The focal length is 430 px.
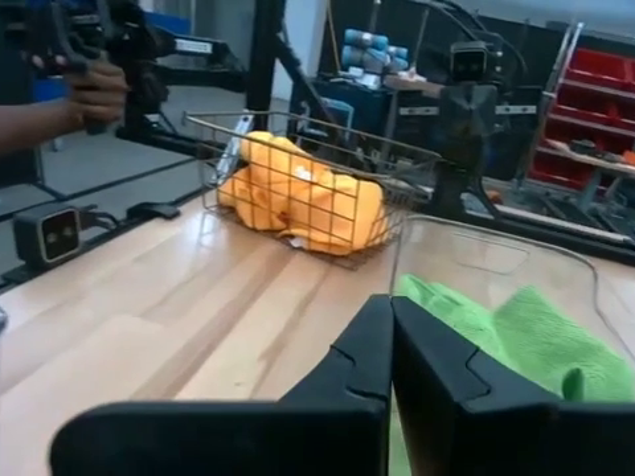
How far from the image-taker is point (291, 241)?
1.742ft

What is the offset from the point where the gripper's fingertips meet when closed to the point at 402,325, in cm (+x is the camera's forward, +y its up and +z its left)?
(-2.1, 0.1, 0.2)

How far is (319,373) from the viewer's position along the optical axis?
0.066 m

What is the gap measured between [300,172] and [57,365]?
0.323 metres

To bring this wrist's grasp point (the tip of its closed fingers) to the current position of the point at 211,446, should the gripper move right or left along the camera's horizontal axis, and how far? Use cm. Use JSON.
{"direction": "left", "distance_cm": 2.8}

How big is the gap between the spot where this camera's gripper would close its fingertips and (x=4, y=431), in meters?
0.260

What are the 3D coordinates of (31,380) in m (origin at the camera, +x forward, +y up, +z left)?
(0.290, -0.092, 0.184)

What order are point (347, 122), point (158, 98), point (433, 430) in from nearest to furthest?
point (433, 430)
point (158, 98)
point (347, 122)

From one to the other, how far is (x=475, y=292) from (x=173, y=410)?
0.500 m

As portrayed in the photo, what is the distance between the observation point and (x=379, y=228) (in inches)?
20.35

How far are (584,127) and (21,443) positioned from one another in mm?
4121

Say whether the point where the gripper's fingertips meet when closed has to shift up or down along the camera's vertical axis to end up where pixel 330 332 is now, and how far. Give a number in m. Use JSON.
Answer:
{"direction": "down", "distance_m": 0.065}

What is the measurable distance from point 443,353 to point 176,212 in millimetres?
527

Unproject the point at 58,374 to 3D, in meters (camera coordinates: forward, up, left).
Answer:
(0.296, -0.091, 0.171)

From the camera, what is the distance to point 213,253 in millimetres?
484

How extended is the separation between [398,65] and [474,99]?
2.612m

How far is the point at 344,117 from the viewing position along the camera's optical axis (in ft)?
8.271

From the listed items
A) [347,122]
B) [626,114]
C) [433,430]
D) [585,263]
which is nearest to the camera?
[433,430]

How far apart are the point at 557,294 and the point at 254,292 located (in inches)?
14.94

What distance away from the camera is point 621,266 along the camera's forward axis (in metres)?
0.647

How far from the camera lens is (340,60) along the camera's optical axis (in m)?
2.622

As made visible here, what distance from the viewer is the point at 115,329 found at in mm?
344

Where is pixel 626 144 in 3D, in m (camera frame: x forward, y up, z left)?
(3.323, 0.769, -2.547)

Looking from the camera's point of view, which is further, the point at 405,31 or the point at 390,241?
the point at 405,31

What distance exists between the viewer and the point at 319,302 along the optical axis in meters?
0.425

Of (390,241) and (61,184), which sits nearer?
(390,241)
